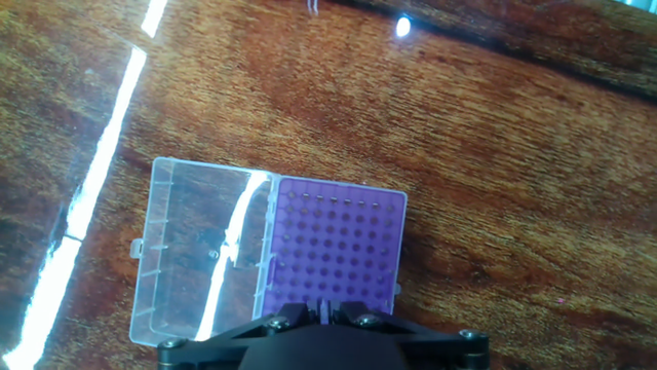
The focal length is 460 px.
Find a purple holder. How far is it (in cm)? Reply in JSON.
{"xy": [339, 220], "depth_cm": 28.9}
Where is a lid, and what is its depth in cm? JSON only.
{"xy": [199, 255], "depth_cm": 33.3}
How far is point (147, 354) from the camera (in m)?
0.334
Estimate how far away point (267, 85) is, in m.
0.336
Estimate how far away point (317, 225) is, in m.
0.289
